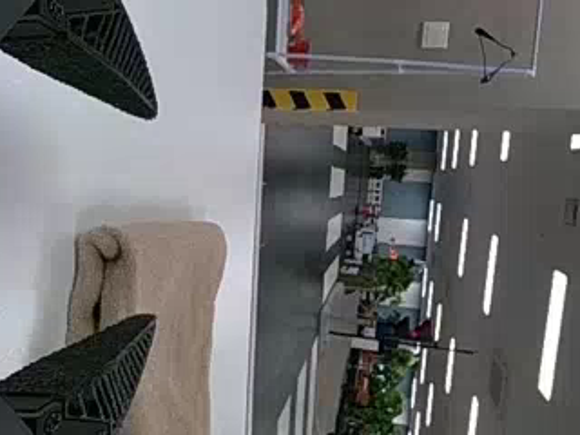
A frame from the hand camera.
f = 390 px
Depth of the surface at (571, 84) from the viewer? It's about 1.740 m away.
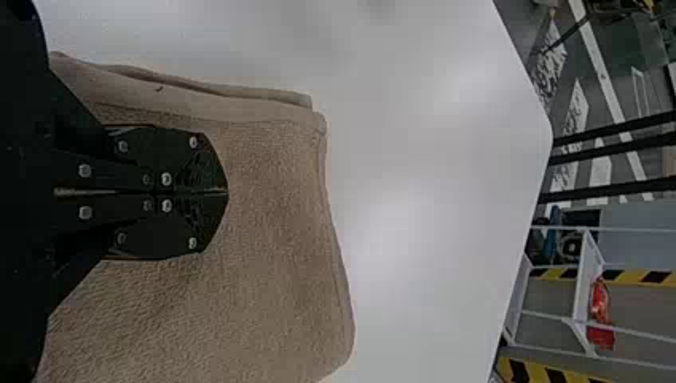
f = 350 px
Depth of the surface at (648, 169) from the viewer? It's about 5.099 m away.
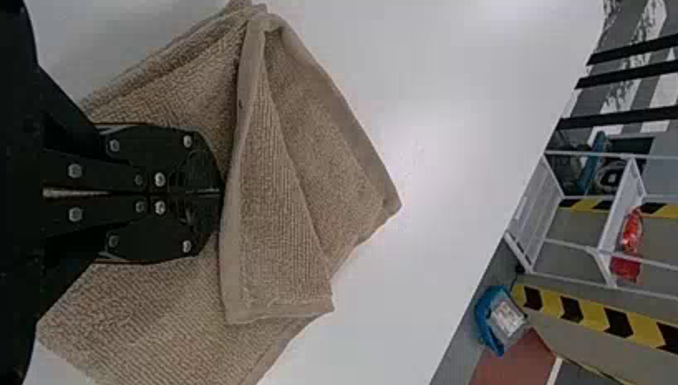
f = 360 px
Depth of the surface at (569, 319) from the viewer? It's about 1.743 m away.
